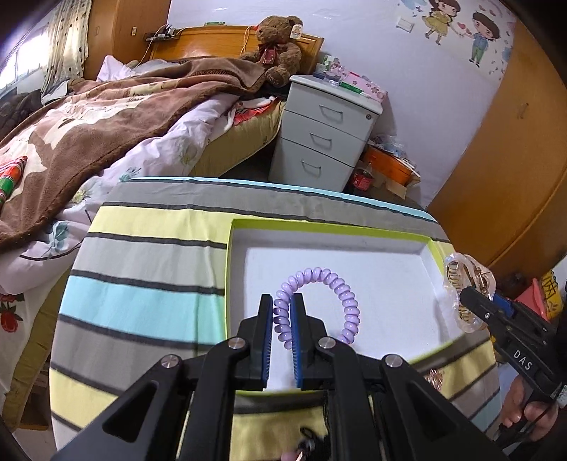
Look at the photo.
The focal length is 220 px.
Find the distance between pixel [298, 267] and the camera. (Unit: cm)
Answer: About 22.0 centimetres.
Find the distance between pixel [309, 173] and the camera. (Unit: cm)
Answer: About 101.3 centimetres.
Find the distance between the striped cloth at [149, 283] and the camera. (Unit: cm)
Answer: About 17.2 centimetres.
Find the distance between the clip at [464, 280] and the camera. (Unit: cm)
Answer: About 15.3 centimetres.
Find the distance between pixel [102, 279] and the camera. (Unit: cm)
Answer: About 15.8 centimetres.
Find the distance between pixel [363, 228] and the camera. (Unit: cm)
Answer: About 23.6 centimetres.
